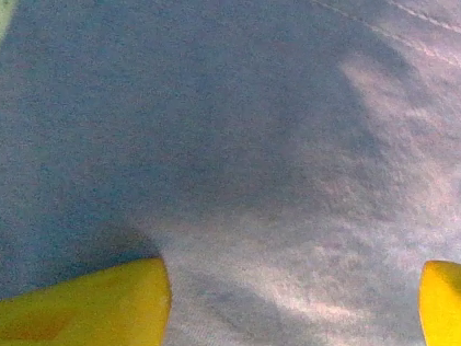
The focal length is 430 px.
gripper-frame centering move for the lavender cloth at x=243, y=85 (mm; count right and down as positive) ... (-11, -39)
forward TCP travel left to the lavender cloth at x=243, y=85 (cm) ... 2
